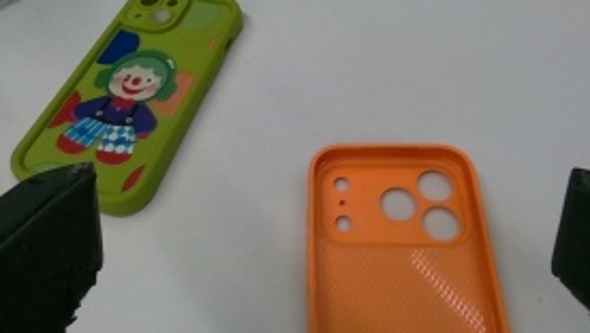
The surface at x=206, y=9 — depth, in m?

0.281m or so.

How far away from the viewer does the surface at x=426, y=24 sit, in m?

Looks like 0.280m.

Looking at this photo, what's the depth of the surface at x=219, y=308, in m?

Somewhere near 0.196m.

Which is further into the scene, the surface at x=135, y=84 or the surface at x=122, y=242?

The surface at x=135, y=84 is farther.

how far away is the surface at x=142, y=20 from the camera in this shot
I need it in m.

0.276m or so.

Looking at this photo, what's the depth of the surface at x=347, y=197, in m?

Maybe 0.219m.

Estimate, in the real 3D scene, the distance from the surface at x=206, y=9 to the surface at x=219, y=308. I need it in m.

About 0.180m.

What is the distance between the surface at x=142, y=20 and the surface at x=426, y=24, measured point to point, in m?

Roughly 0.173m.

